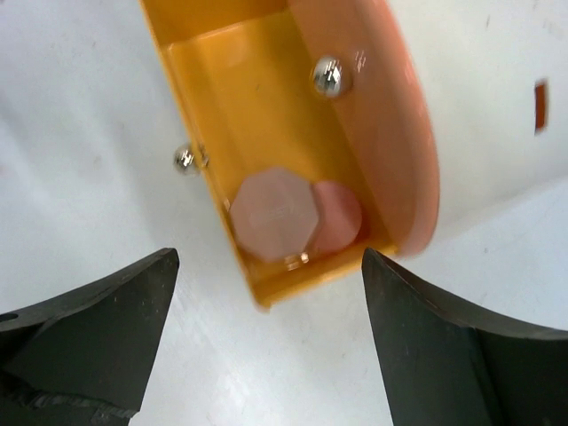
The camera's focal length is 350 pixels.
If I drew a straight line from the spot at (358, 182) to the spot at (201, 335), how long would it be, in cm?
23.4 cm
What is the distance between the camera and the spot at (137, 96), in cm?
37.5 cm
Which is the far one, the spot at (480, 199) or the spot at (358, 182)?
The spot at (358, 182)
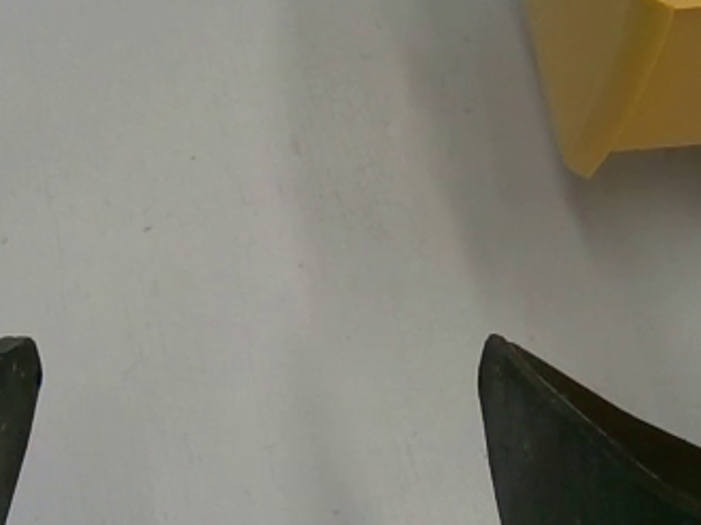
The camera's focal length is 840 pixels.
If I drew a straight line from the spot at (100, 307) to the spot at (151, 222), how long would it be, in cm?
4.5 cm
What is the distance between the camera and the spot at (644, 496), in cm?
8.6 cm
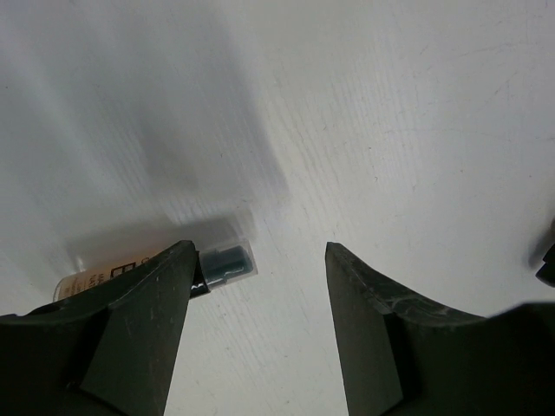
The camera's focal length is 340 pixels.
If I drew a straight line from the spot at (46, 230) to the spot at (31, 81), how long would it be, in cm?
7.1 cm
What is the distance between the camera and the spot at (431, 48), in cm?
16.6 cm
